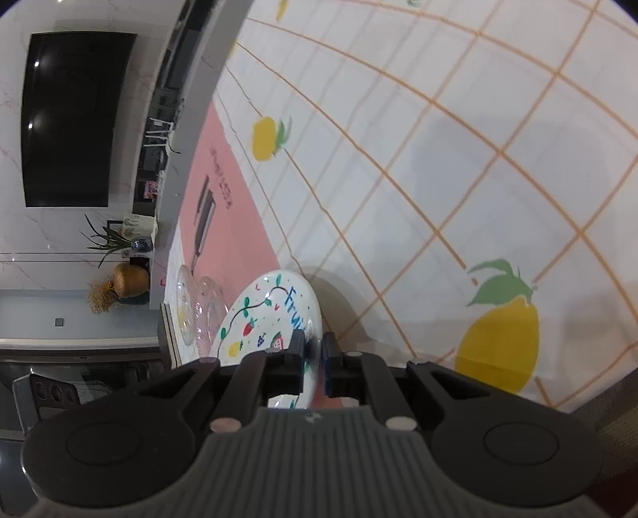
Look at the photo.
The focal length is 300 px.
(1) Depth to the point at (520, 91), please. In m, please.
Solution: 0.088 m
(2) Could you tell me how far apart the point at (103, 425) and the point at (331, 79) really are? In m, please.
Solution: 0.234 m
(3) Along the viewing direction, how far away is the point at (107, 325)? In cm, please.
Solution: 231.1 cm
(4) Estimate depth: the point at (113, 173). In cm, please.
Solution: 162.7 cm
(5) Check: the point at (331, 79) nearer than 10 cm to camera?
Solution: no
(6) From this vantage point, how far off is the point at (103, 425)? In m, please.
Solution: 0.048 m
